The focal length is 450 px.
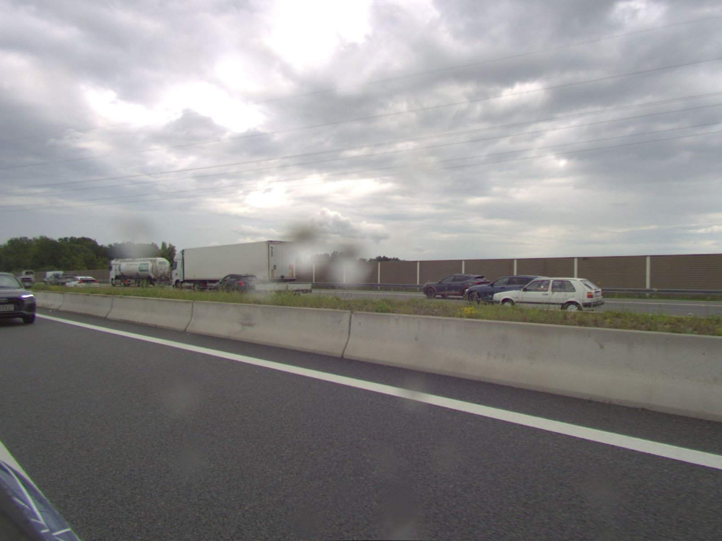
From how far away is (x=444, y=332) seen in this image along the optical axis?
6.59 meters

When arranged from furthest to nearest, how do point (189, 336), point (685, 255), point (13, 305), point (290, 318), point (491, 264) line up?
point (491, 264) → point (685, 255) → point (13, 305) → point (189, 336) → point (290, 318)

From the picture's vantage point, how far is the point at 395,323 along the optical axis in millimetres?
7302

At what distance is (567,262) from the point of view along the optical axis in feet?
115

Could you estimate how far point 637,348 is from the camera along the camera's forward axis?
15.9 feet

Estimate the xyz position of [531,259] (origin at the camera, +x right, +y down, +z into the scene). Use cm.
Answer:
(1429, -88, 3698)

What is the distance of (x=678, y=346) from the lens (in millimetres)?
4597

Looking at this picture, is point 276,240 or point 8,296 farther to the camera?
point 276,240

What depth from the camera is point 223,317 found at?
11.1 metres

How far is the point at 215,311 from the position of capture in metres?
11.3

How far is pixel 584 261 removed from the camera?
3418cm

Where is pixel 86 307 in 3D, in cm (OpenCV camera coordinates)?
(-1068, 141, 1810)

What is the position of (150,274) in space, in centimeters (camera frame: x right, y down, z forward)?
(-2692, 45, 5892)

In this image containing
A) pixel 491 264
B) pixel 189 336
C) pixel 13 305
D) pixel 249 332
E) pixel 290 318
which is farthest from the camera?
pixel 491 264

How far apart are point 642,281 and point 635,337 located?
31.5 meters

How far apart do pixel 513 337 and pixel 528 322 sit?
558 millimetres

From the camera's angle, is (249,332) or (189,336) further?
(189,336)

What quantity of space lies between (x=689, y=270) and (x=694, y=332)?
98.2 ft

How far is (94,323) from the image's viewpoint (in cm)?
1505

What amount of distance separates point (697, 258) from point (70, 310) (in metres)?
36.0

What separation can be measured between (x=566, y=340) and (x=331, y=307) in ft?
17.8

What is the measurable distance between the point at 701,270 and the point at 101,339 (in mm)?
33965
